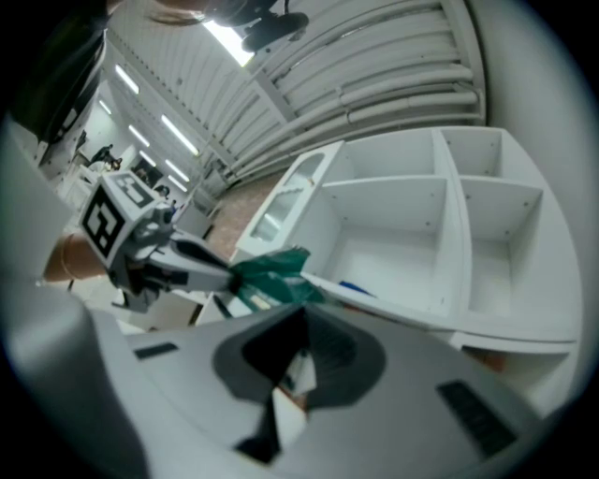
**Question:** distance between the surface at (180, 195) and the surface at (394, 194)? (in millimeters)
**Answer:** 6834

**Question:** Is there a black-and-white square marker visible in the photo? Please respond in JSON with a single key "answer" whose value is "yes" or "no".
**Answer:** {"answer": "yes"}

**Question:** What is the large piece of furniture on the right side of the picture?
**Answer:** A white cabinet with open compartments

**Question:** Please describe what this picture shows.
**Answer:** A wide-angle view from a gripper shows a second gripper with a black-and-white marker holding a green, crumpled item in front of a white cabinet with open compartments, inside a room with a corrugated ceiling and strip lights.

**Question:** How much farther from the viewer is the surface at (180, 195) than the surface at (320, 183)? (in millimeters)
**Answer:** 4044

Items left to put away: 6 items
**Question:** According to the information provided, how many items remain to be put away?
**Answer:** There are 6 items left to put away.

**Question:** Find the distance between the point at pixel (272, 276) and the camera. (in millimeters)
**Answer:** 146

